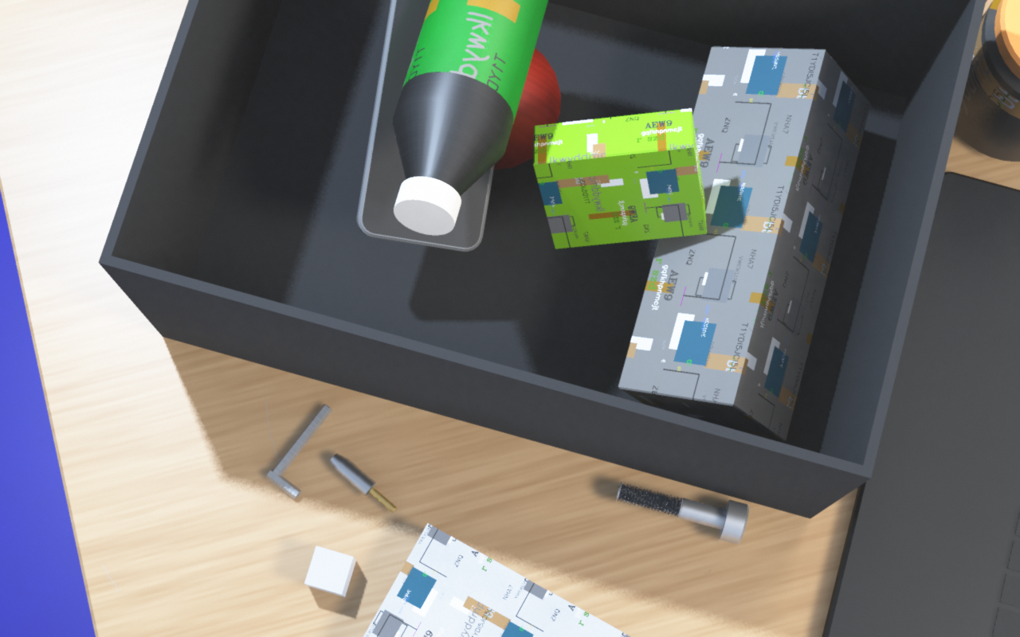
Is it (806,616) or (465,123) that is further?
(806,616)

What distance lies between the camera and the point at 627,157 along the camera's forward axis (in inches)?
36.11

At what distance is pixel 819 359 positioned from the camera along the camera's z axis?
1033mm

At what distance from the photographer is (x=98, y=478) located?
101.9cm

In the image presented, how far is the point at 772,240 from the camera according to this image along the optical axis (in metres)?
0.951

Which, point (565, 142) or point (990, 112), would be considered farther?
point (990, 112)

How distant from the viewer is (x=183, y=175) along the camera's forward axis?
96.5cm

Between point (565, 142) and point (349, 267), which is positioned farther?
point (349, 267)

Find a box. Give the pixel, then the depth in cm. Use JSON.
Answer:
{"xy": [755, 244], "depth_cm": 95.5}

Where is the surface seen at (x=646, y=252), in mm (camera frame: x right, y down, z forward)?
(79, -38, 1046)

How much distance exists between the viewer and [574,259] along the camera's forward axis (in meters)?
1.045

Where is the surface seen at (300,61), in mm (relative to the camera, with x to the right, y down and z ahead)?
(-123, -151, 1070)

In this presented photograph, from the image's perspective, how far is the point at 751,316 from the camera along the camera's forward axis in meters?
0.942

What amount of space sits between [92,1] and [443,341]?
0.295 m

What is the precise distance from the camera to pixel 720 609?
39.55 inches

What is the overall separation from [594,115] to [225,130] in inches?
8.42

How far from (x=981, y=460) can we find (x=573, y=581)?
23.6 centimetres

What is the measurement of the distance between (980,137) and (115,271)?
0.493m

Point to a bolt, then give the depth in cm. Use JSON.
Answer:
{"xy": [692, 510], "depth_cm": 99.9}
